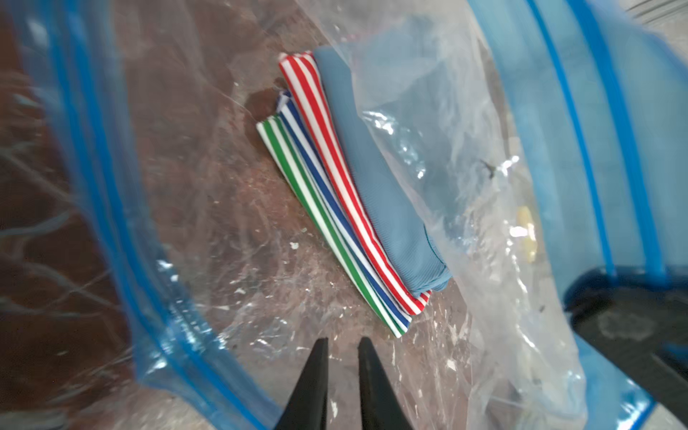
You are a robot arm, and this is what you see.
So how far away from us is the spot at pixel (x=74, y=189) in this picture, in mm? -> 98 millimetres
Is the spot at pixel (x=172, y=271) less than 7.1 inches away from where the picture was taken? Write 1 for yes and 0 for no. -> 1
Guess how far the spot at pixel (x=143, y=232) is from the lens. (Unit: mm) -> 111 millimetres
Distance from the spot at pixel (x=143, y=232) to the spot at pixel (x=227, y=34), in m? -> 0.118 metres
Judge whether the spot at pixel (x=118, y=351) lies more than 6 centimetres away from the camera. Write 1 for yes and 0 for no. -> 1
